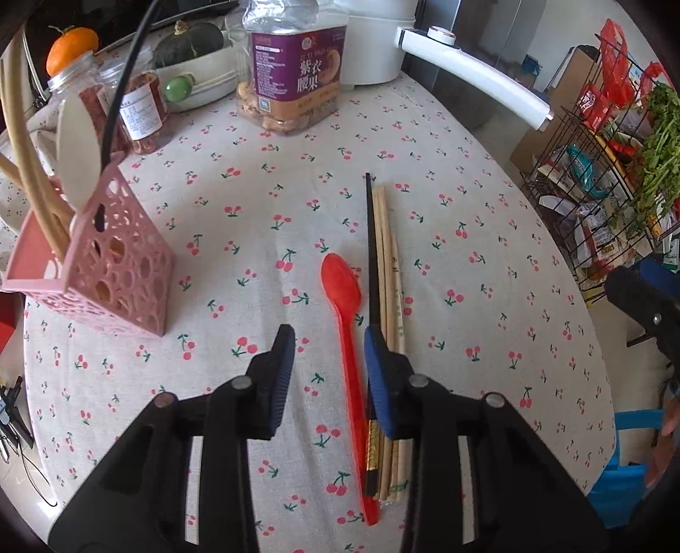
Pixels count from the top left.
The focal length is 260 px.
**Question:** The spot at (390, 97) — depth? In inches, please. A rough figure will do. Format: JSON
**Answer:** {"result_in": 12}

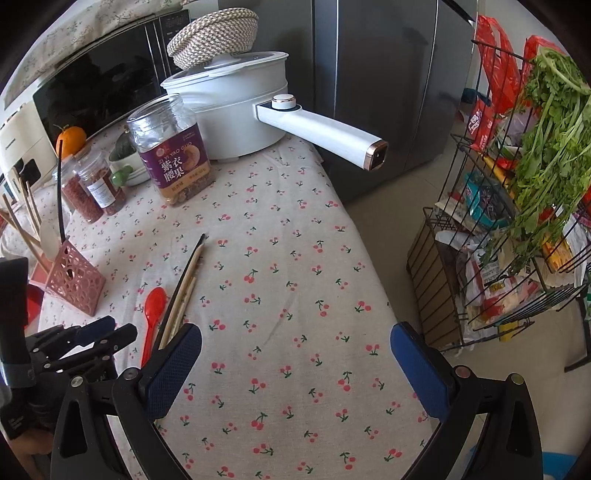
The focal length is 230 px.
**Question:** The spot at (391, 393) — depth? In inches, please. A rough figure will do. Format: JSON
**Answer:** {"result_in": 7}

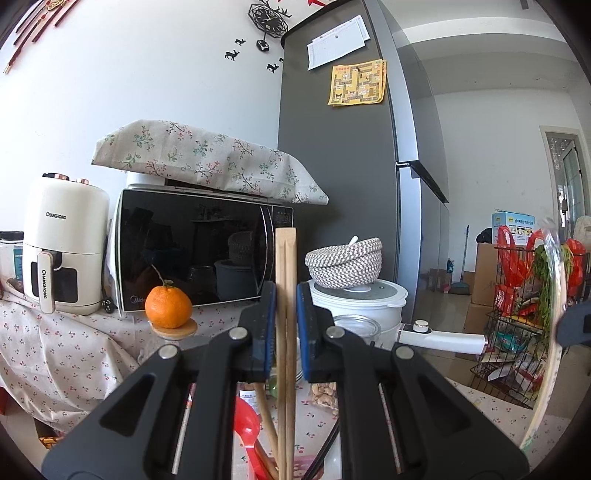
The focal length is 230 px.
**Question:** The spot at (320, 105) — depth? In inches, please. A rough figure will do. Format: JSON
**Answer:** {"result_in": 32}

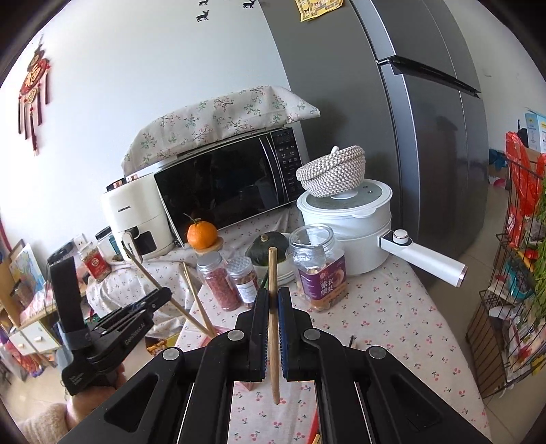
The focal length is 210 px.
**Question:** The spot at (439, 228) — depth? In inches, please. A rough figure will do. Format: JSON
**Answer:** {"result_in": 21}

